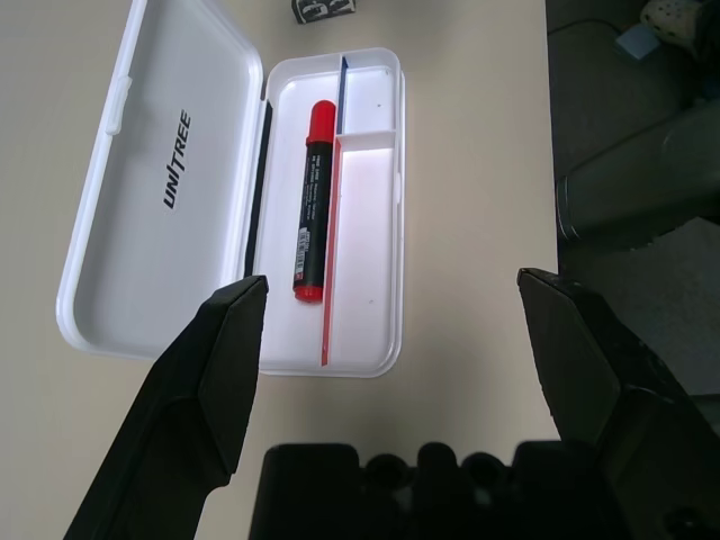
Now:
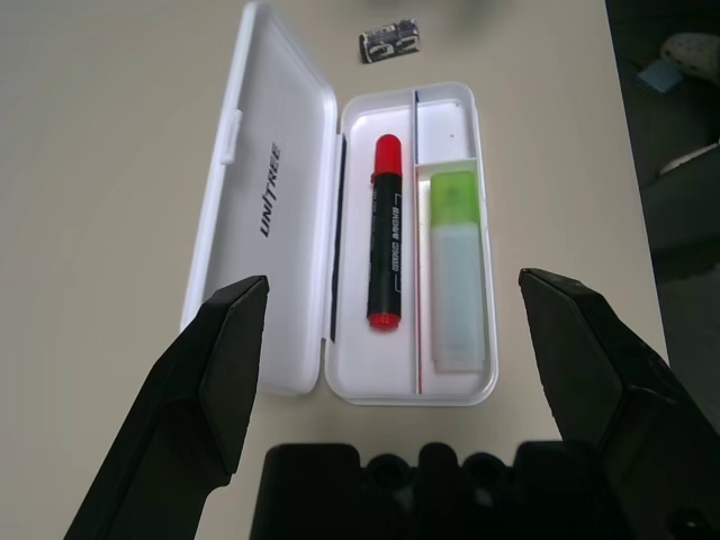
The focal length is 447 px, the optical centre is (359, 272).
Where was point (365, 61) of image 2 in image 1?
[298, 21]
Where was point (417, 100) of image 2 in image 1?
[346, 66]
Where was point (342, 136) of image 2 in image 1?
[266, 103]
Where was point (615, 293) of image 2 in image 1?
hidden
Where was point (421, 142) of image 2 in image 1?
[347, 111]
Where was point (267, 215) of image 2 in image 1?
[172, 186]
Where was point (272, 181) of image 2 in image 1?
[180, 151]
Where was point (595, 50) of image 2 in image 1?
[528, 18]
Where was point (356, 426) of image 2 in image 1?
[264, 394]
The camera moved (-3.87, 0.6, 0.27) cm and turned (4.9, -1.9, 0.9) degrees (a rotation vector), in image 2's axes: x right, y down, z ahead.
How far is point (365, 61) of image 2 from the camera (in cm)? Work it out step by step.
Match in image 1: (298, 21)
Lens distortion: small
With the camera's turn undone = (298, 21) rotated by (-4.9, 1.9, -0.9) degrees = (312, 71)
Disparity in x = 312 − 365 = -53 px
Pixels from centre = 312 − 359 = -47 px
Depth = (focal length × move right − pixels from centre × move ahead) / disparity = (447 × (-3.87) − (-47) × 0.27) / (-53) = (-1729.89 − (-12.69)) / (-53) = -1717.2 / (-53) = 32.4 cm
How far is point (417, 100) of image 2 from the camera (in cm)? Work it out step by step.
Match in image 1: (346, 66)
Lens distortion: small
With the camera's turn undone = (346, 66) rotated by (-4.9, 1.9, -0.9) degrees = (358, 111)
Disparity in x = 358 − 417 = -59 px
Pixels from centre = 358 − 359 = -1 px
Depth = (focal length × move right − pixels from centre × move ahead) / disparity = (447 × (-3.87) − (-1) × 0.27) / (-59) = (-1729.89 − (-0.27)) / (-59) = -1729.62 / (-59) = 29.3 cm
